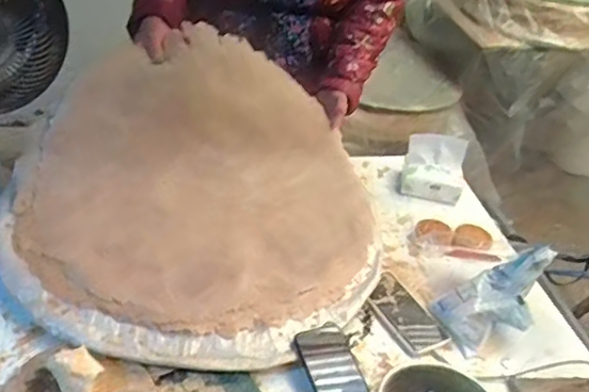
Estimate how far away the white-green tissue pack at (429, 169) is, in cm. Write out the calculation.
Opposite edges: (442, 134), (427, 200)
Actual size ≈ 13.8 cm
Size in the image = √((442 − 427)² + (200 − 134)²) = 68 px
Focal length ≈ 600 px
Distance from the camera = focal length × actual size ÷ size in the image = 600 × 13.8 ÷ 68 = 121.8 cm
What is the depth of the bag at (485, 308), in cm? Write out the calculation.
Opposite edges: (434, 316), (556, 254)
Actual size ≈ 21.7 cm
Size in the image = √((556 − 434)² + (316 − 254)²) = 137 px
Distance from the camera = focal length × actual size ÷ size in the image = 600 × 21.7 ÷ 137 = 95.0 cm
